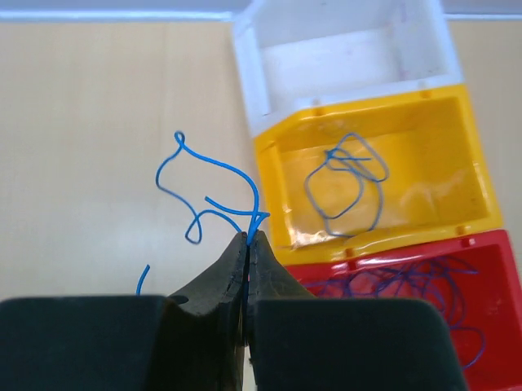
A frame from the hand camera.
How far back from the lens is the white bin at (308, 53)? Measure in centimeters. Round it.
approximately 34 centimeters

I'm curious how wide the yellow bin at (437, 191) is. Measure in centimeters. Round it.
approximately 12 centimeters

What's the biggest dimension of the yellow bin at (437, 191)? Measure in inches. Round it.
approximately 7 inches

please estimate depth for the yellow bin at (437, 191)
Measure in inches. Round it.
approximately 12 inches

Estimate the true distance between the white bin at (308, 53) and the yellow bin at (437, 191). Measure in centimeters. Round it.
approximately 19 centimeters

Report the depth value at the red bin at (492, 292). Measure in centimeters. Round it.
approximately 25 centimeters

